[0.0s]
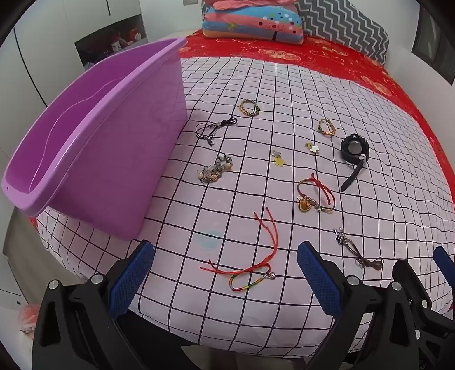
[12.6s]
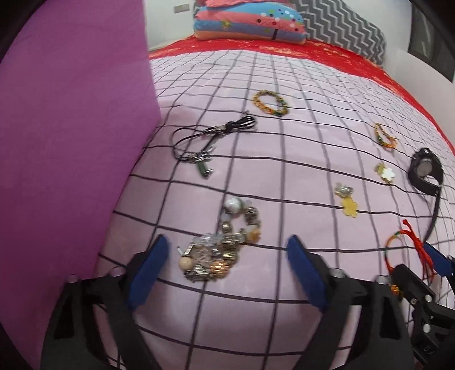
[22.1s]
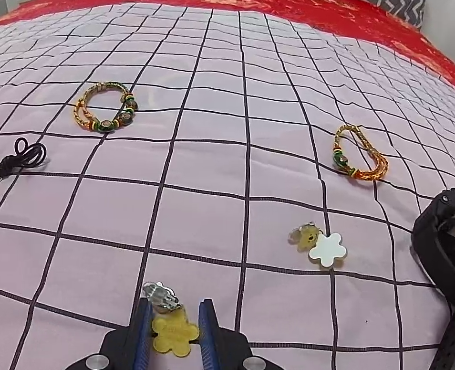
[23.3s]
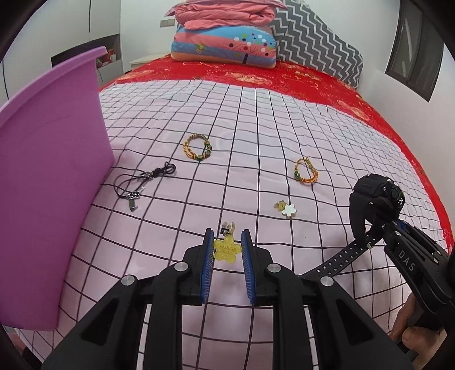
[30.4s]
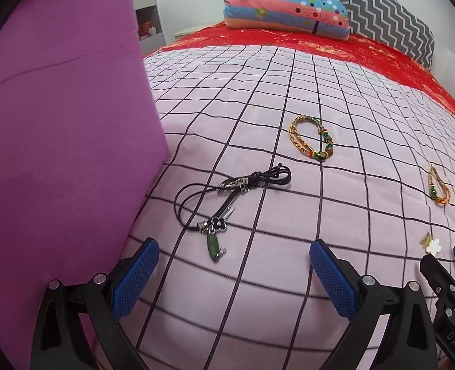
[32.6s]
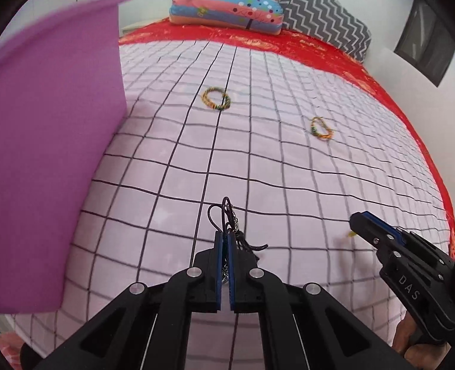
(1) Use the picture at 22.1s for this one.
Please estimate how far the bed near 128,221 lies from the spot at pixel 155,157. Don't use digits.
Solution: two inches
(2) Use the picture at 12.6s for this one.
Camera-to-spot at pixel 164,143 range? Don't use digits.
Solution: seven inches
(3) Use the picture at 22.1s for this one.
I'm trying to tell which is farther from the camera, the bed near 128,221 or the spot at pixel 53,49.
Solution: the spot at pixel 53,49
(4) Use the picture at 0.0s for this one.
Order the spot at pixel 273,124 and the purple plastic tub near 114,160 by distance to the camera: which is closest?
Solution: the purple plastic tub near 114,160
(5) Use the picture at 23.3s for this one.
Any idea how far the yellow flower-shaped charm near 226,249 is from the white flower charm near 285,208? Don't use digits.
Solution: six inches
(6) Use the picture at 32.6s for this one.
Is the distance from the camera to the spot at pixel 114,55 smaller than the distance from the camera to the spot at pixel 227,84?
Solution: yes
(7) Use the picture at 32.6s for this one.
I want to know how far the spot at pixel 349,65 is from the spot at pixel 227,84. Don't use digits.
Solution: forty-six inches
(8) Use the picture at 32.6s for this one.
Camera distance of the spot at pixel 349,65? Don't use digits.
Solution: thirty-three inches
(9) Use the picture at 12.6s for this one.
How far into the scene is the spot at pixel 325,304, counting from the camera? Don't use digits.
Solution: two inches
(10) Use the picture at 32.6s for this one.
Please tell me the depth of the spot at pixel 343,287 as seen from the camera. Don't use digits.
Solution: six inches
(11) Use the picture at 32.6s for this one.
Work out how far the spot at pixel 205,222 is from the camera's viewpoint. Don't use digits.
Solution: seven inches
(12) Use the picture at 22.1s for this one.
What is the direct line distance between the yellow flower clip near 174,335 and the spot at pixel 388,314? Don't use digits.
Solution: four inches
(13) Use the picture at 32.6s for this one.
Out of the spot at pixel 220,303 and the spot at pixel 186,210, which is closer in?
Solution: the spot at pixel 220,303
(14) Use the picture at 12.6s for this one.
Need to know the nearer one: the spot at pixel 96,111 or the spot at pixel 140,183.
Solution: the spot at pixel 96,111
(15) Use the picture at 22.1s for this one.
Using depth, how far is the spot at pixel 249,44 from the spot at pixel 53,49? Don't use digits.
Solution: ten inches
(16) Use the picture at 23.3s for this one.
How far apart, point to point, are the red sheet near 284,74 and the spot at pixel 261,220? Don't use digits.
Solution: forty-one inches
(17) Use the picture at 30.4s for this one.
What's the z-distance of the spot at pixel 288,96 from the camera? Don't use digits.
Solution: nine inches
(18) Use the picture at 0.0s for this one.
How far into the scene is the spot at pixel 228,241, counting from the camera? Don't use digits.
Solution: ten inches
